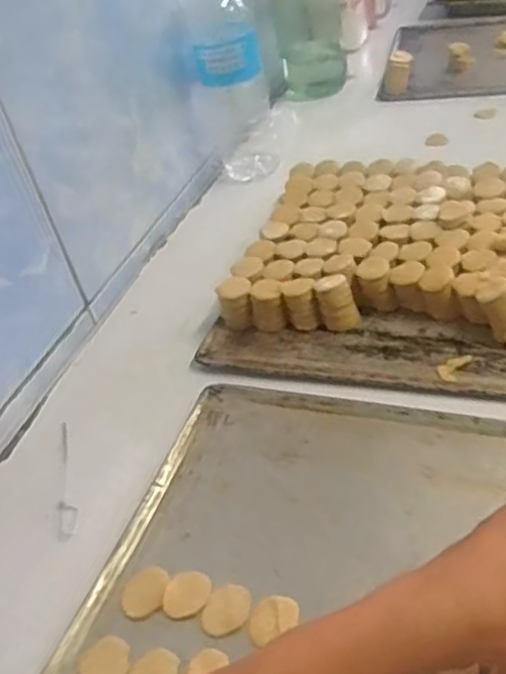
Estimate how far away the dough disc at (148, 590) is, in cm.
43.4
